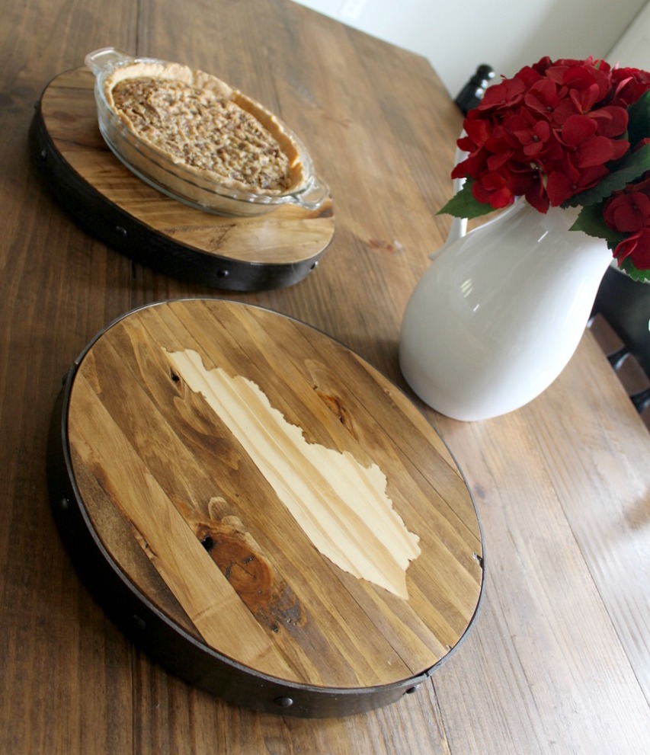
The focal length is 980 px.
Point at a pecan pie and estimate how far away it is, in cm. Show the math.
Location: (206, 126)
Edges: (110, 76), (302, 178)
Apparent span = sqrt((302 - 110)^2 + (178 - 76)^2) = 217 px
True span: about 22.8 cm
Depth = focal length * true span / apparent span = 980 * 22.8 / 217 = 103.0 cm
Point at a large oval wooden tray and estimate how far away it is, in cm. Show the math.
Location: (262, 510)
Edges: (82, 354), (439, 659)
Apparent span = sqrt((439 - 82)^2 + (659 - 354)^2) = 470 px
True span: about 37.0 cm
Depth = focal length * true span / apparent span = 980 * 37.0 / 470 = 77.1 cm
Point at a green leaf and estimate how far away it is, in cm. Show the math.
Location: (465, 204)
Edges: (437, 211), (491, 206)
Apparent span = sqrt((491 - 437)^2 + (211 - 206)^2) = 54 px
True span: about 4.8 cm
Depth = focal length * true span / apparent span = 980 * 4.8 / 54 = 87.1 cm
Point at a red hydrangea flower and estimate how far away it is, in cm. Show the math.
Location: (548, 131)
Edges: (453, 177), (648, 78)
Apparent span = sqrt((648 - 453)^2 + (177 - 78)^2) = 219 px
True span: about 17.6 cm
Depth = focal length * true span / apparent span = 980 * 17.6 / 219 = 78.8 cm
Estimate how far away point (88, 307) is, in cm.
89.9
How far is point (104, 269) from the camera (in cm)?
93.8
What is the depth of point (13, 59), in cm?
108.9
